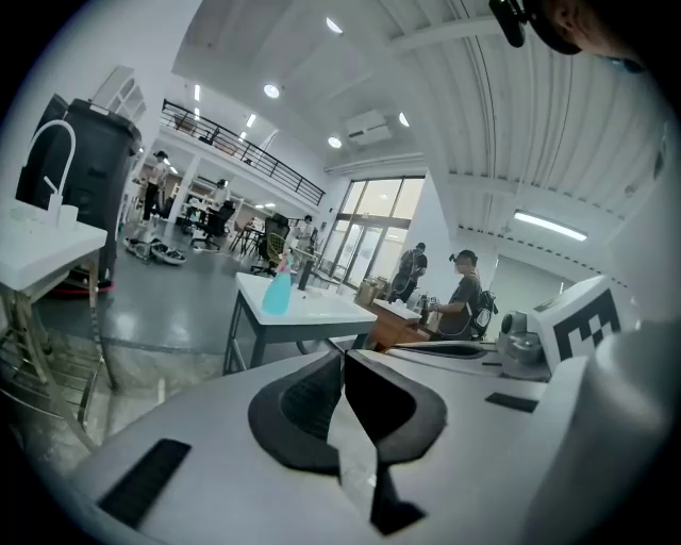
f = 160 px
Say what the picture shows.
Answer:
A wide fisheye view from a gripper shows a bright, high-ceilinged workspace with people, white sinks or tables, a turquoise spray bottle and a railed upper level.
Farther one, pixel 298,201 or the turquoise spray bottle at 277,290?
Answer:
Pixel 298,201
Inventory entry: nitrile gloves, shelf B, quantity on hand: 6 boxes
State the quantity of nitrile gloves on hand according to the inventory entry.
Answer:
There are 6 boxes of nitrile gloves on hand.
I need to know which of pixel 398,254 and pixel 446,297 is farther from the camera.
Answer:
Pixel 398,254
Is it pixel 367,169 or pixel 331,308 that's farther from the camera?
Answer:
Pixel 367,169
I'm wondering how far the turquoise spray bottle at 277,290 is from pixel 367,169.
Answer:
About 6.20 m
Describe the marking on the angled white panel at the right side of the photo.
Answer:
It has a bold black-and-white blocky pattern, like a square fiducial marker.
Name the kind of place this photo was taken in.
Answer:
A large indoor workshop or lab
